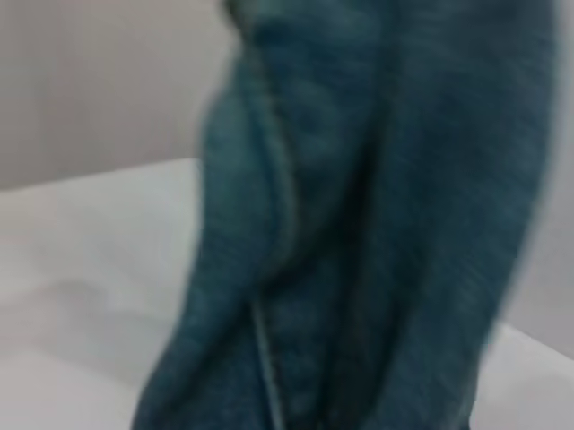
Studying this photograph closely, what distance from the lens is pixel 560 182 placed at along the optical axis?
0.305m

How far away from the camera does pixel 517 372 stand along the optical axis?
1.115 ft

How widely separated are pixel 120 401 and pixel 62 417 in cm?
3.2

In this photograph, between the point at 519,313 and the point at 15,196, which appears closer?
the point at 519,313

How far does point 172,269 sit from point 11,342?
12.9cm

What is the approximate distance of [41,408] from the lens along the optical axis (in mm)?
310

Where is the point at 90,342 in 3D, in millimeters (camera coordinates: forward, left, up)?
(362, 134, -84)

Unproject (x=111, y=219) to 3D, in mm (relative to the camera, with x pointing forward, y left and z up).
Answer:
(537, 178, -3)

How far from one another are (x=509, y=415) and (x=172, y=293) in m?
0.244

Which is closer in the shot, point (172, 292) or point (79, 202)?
point (172, 292)

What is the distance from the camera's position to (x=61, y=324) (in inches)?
15.05

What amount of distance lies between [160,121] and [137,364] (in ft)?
1.377

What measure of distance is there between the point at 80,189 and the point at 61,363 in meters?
0.297

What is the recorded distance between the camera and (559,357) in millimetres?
351

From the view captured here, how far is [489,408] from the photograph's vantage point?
0.314m

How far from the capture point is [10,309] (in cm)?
39.9

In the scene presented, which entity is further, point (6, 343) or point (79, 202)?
point (79, 202)

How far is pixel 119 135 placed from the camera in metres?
0.755

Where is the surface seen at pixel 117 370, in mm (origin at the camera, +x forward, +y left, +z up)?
(335, 108, -94)

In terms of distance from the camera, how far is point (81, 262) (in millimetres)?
461

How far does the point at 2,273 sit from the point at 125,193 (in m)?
0.175
